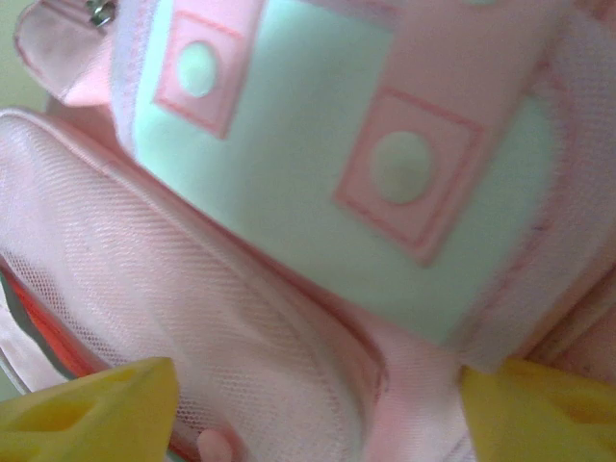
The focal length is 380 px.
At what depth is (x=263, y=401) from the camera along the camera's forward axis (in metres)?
0.111

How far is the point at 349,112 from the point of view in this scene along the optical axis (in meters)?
0.074

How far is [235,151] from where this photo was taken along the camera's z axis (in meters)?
0.086

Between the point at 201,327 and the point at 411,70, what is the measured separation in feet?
0.284

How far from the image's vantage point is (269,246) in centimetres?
9.2

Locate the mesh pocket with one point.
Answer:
[125, 269]

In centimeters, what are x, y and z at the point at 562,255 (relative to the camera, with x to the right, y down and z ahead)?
(4.4, 0.4, 6.6)

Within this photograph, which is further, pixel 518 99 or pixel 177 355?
pixel 177 355

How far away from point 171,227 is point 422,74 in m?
0.074

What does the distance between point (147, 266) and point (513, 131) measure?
0.099m

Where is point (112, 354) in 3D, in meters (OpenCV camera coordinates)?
(-0.071, 0.043, 0.137)

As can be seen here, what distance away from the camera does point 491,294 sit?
0.074m

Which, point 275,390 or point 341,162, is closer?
point 341,162

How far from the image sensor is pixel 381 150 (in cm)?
7.4

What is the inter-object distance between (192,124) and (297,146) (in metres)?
0.029

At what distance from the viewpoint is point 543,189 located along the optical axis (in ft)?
0.215

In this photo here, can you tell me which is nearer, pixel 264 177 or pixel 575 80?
pixel 575 80

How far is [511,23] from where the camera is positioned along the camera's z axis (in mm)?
61
